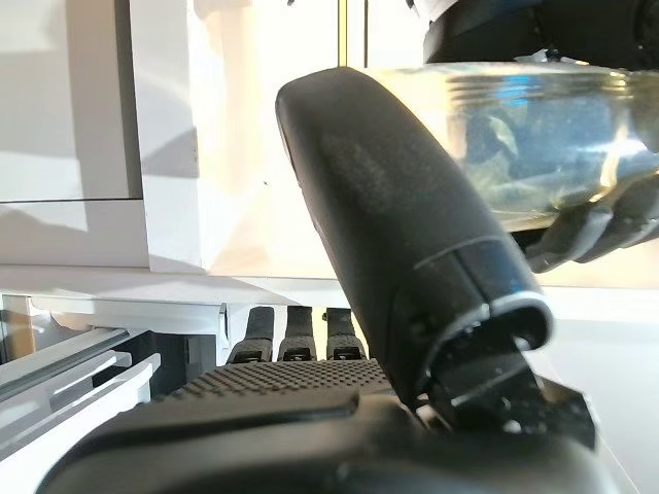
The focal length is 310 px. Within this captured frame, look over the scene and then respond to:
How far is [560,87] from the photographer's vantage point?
3.81 inches

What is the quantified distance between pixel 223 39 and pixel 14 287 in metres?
0.298

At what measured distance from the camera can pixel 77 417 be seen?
23.0cm

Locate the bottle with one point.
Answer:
[536,113]

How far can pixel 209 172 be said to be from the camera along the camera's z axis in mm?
229

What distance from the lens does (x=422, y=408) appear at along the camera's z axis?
0.197ft

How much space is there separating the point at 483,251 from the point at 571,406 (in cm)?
3.2

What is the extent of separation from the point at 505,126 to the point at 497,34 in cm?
9.1

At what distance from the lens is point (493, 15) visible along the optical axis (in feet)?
0.497

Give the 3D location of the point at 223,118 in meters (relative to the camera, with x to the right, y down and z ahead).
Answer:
(-0.076, -0.094, 0.239)

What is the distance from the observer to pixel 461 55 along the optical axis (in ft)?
0.533

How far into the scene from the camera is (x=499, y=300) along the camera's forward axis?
0.050 metres

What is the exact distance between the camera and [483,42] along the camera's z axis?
15.8 cm

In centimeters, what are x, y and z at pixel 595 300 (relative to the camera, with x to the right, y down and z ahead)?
(14.7, 3.2, 17.0)

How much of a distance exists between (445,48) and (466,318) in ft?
0.549
